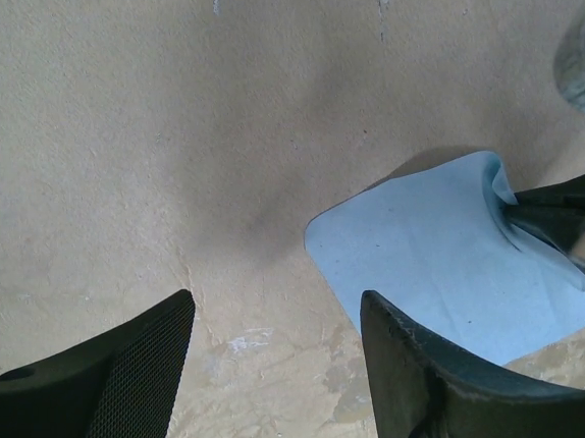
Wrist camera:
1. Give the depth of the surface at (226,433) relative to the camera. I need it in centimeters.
22.7
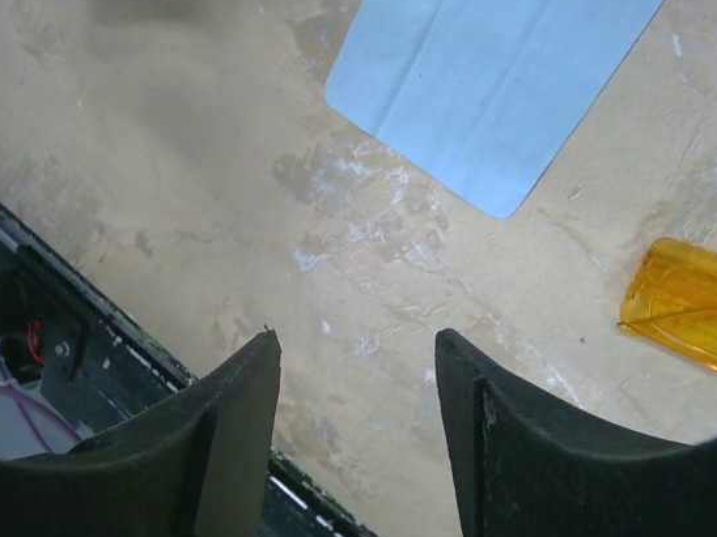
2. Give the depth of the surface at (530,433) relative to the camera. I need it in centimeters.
7.4
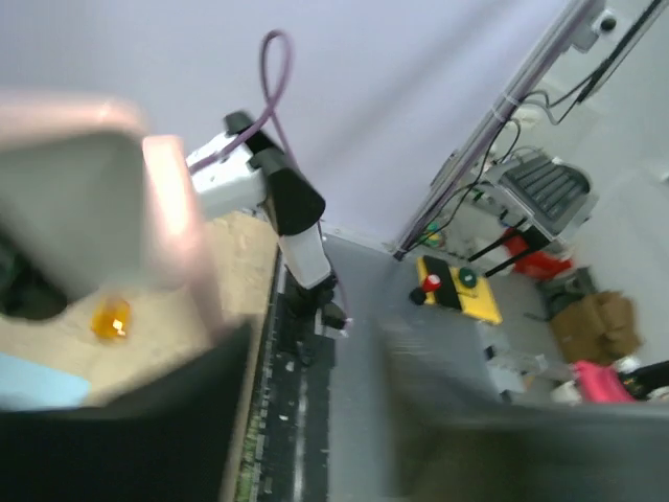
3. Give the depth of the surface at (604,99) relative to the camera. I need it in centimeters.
246.1
